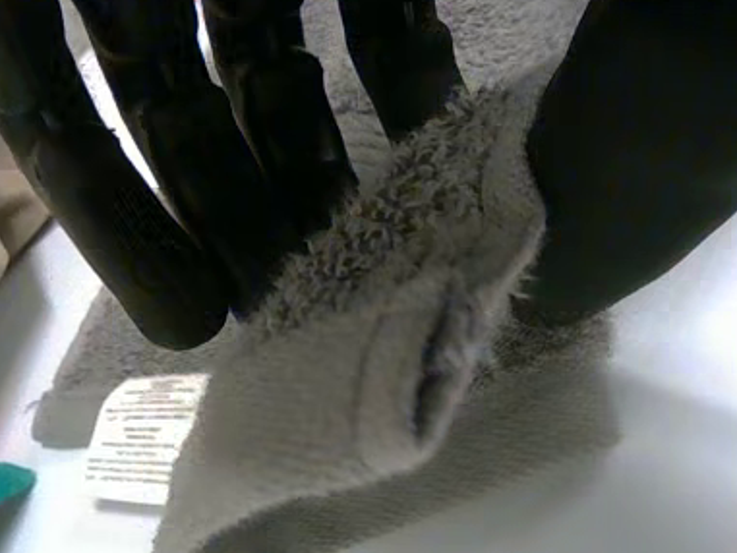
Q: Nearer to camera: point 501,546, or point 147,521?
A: point 501,546
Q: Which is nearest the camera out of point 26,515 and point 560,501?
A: point 560,501
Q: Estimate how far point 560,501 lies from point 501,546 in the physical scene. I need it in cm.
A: 1.5
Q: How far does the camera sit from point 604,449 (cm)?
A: 14.6
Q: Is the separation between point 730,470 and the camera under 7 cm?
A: no
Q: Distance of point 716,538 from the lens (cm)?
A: 12.9
